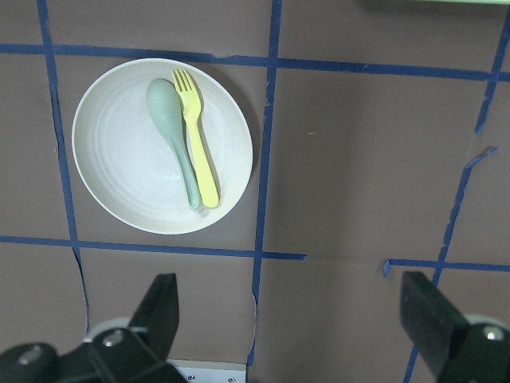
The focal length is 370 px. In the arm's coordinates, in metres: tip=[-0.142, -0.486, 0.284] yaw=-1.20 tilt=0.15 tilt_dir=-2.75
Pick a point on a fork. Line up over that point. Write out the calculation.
Fork: at (185, 85)
Spot straight below the gripper: (275, 135)
Offset right in the image: about -0.097 m
Offset up in the image: about 0.058 m
Image right, in the arm's axes = (cos(yaw), sin(yaw)) = (cos(-1.20), sin(-1.20)) = (0.362, -0.932)
Image up, in the arm's axes = (-sin(yaw), cos(yaw)) = (0.932, 0.362)
Move = offset right * image right + offset up * image up = -0.097 * (0.362, -0.932) + 0.058 * (0.932, 0.362) = (0.019, 0.111) m
New position = tip + move = (-0.142, -0.486) + (0.019, 0.111) = (-0.123, -0.375) m
Length of the move = sqrt(0.019^2 + 0.111^2) = 0.113 m
Lined up before moving (within 0.02 m)? 0.113 >= 0.02, so no
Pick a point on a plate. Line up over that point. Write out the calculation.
Plate: at (126, 163)
Spot straight below the gripper: (275, 135)
Offset right in the image: about -0.176 m
Offset up in the image: about -0.030 m
Image right, in the arm's axes = (cos(yaw), sin(yaw)) = (cos(-1.20), sin(-1.20)) = (0.362, -0.932)
Image up, in the arm's axes = (-sin(yaw), cos(yaw)) = (0.932, 0.362)
Move = offset right * image right + offset up * image up = -0.176 * (0.362, -0.932) + (-0.030) * (0.932, 0.362) = (-0.092, 0.153) m
New position = tip + move = (-0.142, -0.486) + (-0.092, 0.153) = (-0.234, -0.333) m
Length of the move = sqrt((-0.092)^2 + 0.153^2) = 0.179 m
Lined up before moving (within 0.02 m)? 0.179 >= 0.02, so no
